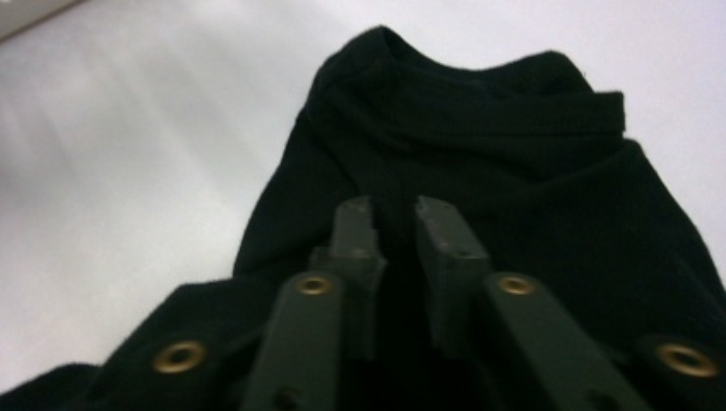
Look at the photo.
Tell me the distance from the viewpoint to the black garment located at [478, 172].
14.3 centimetres.
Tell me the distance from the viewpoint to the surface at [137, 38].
22.9 centimetres.
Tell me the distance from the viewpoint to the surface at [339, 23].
21.8 centimetres.
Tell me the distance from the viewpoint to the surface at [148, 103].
20.5 centimetres.
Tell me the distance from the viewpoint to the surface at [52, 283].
16.6 centimetres.
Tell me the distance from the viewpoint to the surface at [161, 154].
19.0 centimetres.
